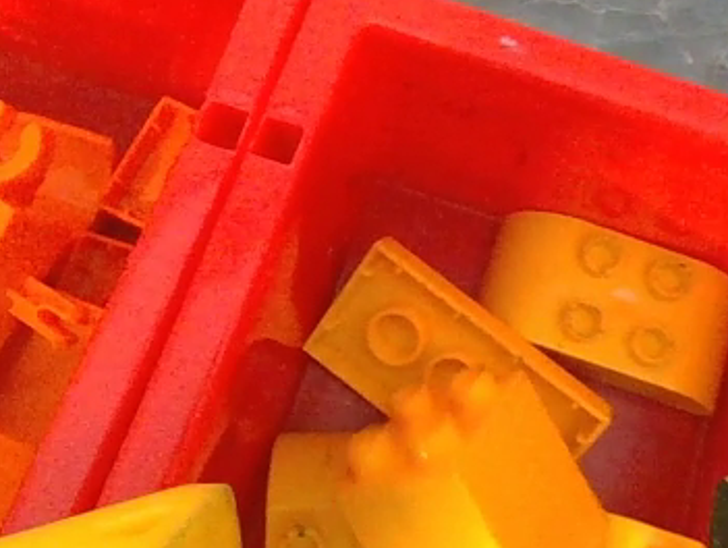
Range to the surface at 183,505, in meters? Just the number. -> 0.087
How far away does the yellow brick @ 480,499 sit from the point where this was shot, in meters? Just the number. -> 0.145
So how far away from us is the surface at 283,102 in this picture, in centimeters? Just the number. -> 13.4
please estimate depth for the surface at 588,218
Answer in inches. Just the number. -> 7.3
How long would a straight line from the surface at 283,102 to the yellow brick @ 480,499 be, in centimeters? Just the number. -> 7.6
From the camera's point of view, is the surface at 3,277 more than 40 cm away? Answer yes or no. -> No.
